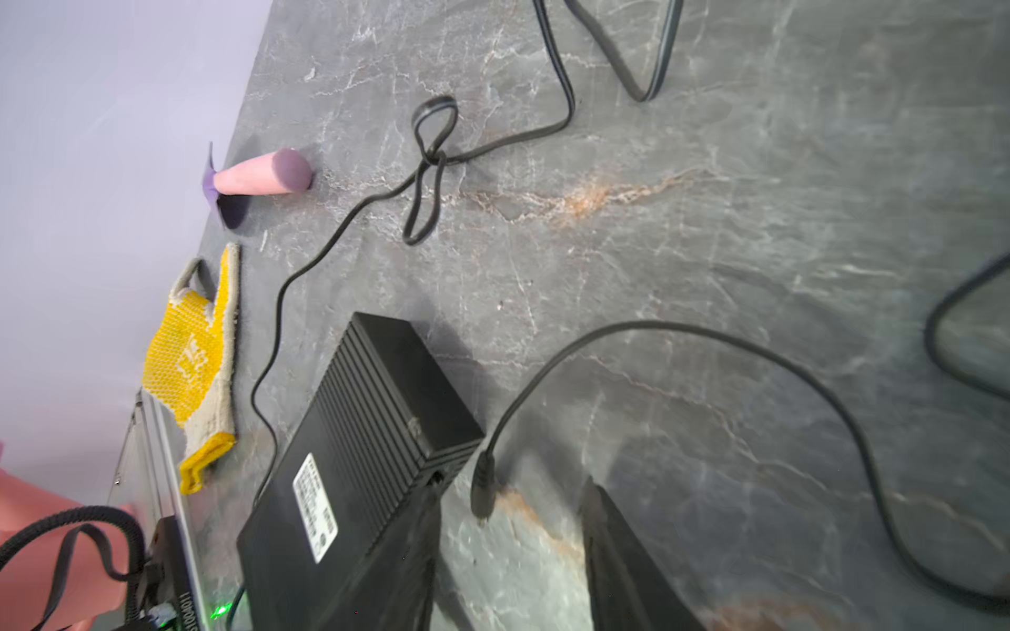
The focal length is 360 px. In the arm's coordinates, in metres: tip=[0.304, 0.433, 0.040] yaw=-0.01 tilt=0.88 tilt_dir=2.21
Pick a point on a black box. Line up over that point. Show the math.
Black box: at (371, 436)
Spot straight below the gripper: (553, 482)
Error right in the picture ≈ -0.060 m
Error up in the picture ≈ 0.011 m
Picture right, in the arm's axes = (cos(yaw), sin(yaw)) = (cos(-0.01), sin(-0.01)) = (1.000, -0.010)
Picture up, in the arm's axes = (-sin(yaw), cos(yaw)) = (0.010, 1.000)
Move = error right × picture right + error up × picture up = -0.060 × (1.000, -0.010) + 0.011 × (0.010, 1.000) = (-0.060, 0.012) m
Goal = tip + move = (0.304, 0.433) + (-0.060, 0.012) = (0.244, 0.445) m
Length of the move = √((-0.060)² + 0.012²) = 0.061 m
Lined up before moving (within 0.02 m)? 0.061 ≥ 0.02, so no
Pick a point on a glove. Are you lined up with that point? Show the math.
Glove: at (192, 360)
Spot straight below the gripper: (553, 482)
Error right in the picture ≈ -0.351 m
Error up in the picture ≈ 0.046 m
Picture right, in the arm's axes = (cos(yaw), sin(yaw)) = (cos(-0.01), sin(-0.01)) = (1.000, -0.010)
Picture up, in the arm's axes = (-sin(yaw), cos(yaw)) = (0.010, 1.000)
Move = error right × picture right + error up × picture up = -0.351 × (1.000, -0.010) + 0.046 × (0.010, 1.000) = (-0.351, 0.050) m
Goal = tip + move = (0.304, 0.433) + (-0.351, 0.050) = (-0.047, 0.483) m
Length of the move = √((-0.351)² + 0.050²) = 0.355 m
Lined up (within 0.02 m)? 0.355 ≥ 0.02, so no
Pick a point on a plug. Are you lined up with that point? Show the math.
Plug: at (485, 486)
Spot straight below the gripper: (553, 482)
Error right in the picture ≈ -0.027 m
Error up in the picture ≈ -0.004 m
Picture right, in the arm's axes = (cos(yaw), sin(yaw)) = (cos(-0.01), sin(-0.01)) = (1.000, -0.010)
Picture up, in the arm's axes = (-sin(yaw), cos(yaw)) = (0.010, 1.000)
Move = error right × picture right + error up × picture up = -0.027 × (1.000, -0.010) + (-0.004) × (0.010, 1.000) = (-0.027, -0.004) m
Goal = tip + move = (0.304, 0.433) + (-0.027, -0.004) = (0.277, 0.429) m
Length of the move = √((-0.027)² + (-0.004)²) = 0.027 m
Lined up (within 0.02 m)? 0.027 ≥ 0.02, so no
